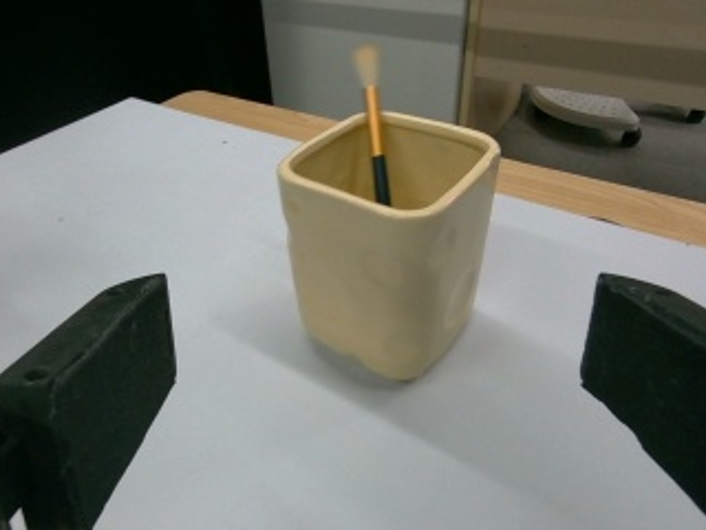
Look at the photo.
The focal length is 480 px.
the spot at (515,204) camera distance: 37 cm
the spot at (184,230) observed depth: 36 cm
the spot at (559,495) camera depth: 20 cm
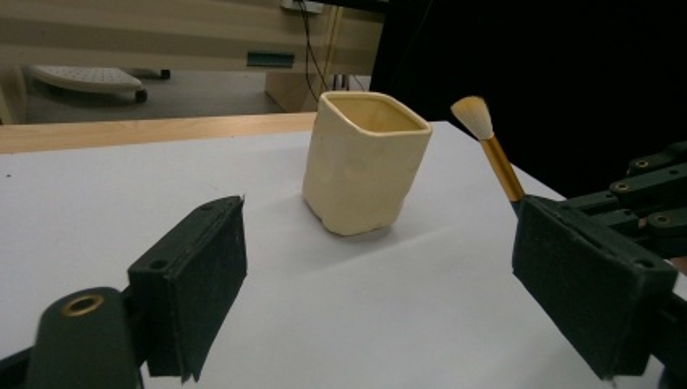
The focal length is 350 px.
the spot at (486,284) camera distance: 31 cm
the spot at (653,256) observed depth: 7 cm
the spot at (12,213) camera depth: 26 cm
